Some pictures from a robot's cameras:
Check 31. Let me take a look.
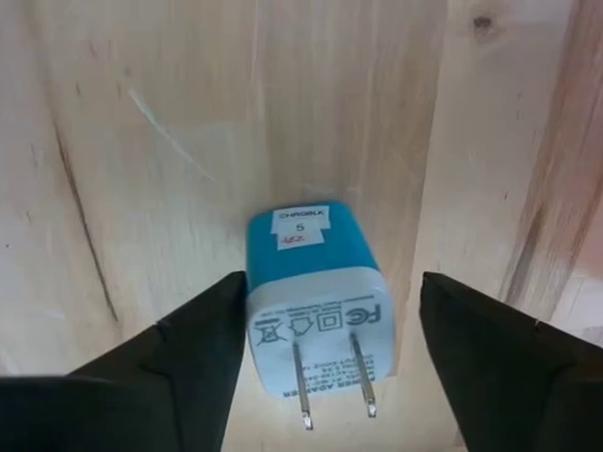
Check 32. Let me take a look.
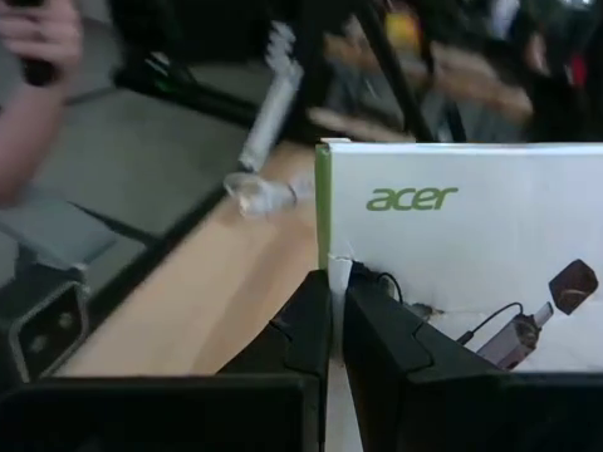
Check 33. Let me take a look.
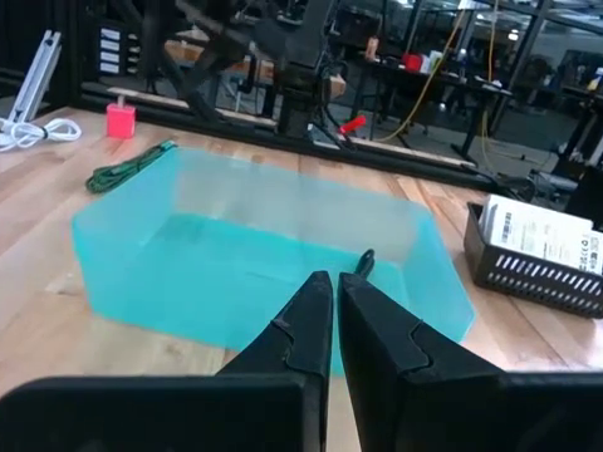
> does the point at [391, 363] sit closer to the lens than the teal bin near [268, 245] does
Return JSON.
{"value": true}
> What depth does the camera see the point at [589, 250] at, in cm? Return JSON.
{"value_cm": 41.9}
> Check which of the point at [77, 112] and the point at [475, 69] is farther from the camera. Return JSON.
{"value": "point at [475, 69]"}
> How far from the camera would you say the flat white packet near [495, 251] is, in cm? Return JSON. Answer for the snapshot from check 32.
{"value_cm": 10.9}
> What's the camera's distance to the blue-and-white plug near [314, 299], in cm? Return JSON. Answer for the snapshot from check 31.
{"value_cm": 8.6}
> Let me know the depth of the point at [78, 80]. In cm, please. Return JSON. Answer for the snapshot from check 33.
{"value_cm": 62.1}
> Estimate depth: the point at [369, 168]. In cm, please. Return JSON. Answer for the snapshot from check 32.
{"value_cm": 9.9}
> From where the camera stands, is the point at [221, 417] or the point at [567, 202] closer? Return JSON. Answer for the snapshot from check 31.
{"value": "point at [221, 417]"}
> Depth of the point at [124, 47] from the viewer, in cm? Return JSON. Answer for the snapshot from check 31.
{"value_cm": 9.2}
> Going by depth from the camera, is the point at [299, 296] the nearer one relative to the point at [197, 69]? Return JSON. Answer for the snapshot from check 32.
{"value": true}
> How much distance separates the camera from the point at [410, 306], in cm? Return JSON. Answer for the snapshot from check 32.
{"value_cm": 11.3}
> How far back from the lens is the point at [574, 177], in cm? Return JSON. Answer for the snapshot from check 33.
{"value_cm": 366.8}
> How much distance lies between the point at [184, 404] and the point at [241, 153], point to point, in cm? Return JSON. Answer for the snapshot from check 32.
{"value_cm": 52.2}
